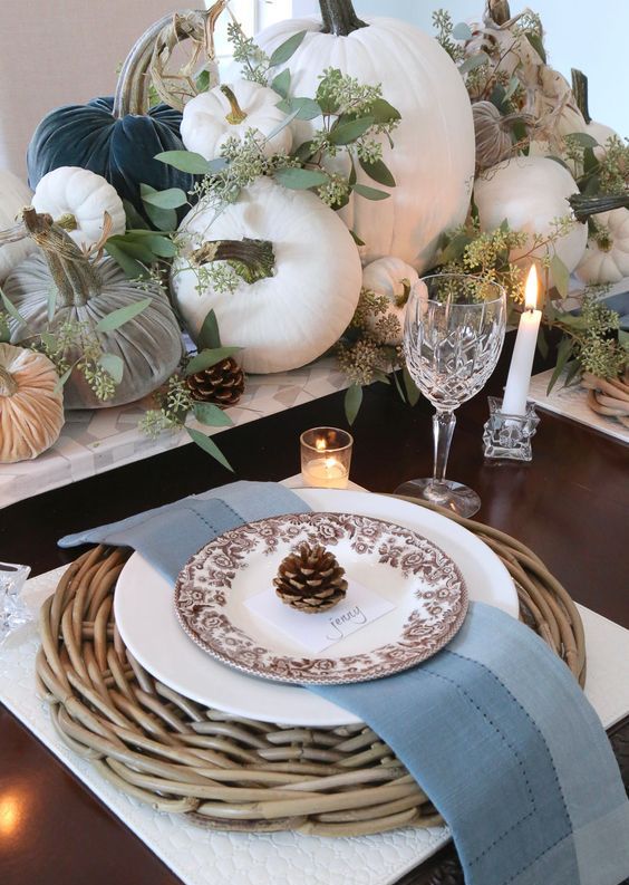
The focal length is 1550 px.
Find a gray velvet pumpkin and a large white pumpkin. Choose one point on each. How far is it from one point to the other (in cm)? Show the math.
Gray velvet pumpkin: at (90, 306), depth ≈ 133.9 cm
Large white pumpkin: at (292, 286), depth ≈ 139.7 cm
Difference in the image plane ≈ 17.5 cm
Depth difference = 139.7 − 133.9 = 5.8 cm
Total distance = √(difference in the image plane² + depth difference²) = √(17.5² + 5.8²) = 18.4 cm
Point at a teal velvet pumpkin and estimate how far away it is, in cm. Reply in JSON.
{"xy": [118, 125], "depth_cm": 149.0}
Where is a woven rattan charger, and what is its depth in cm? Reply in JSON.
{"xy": [229, 744], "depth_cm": 98.9}
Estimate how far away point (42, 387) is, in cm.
128.2
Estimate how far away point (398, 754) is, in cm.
96.1
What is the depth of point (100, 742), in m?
0.993
